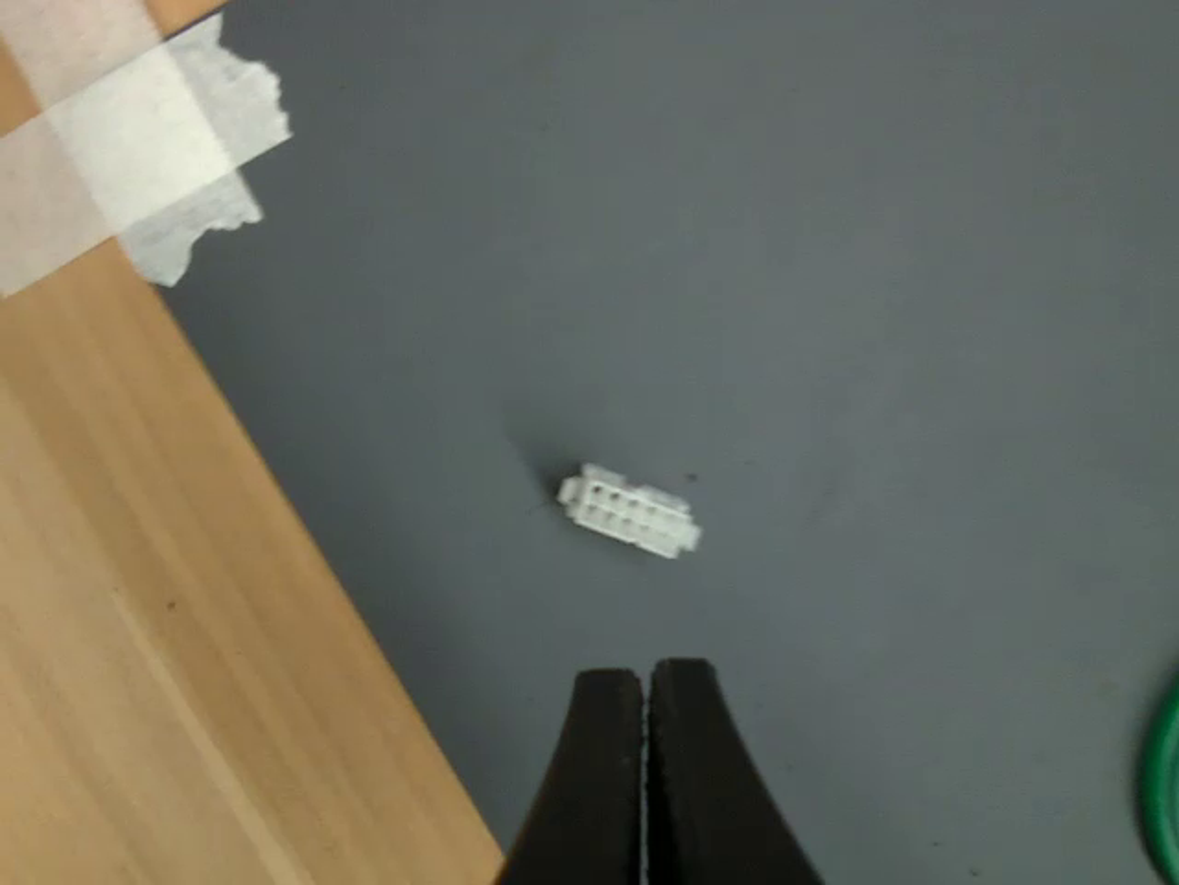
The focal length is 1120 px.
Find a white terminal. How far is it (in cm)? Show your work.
Pixel: (630, 511)
Edge pixels: (561, 485), (699, 538)
Span in pixels = √((699 − 561)² + (538 − 485)²) = 148 px
Physical span ≈ 3.3 cm
Distance = focal length × physical span / span in pixels = 1120 × 3.3 / 148 = 25.0 cm
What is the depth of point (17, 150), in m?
0.251
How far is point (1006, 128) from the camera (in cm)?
25.8
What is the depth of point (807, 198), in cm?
25.7
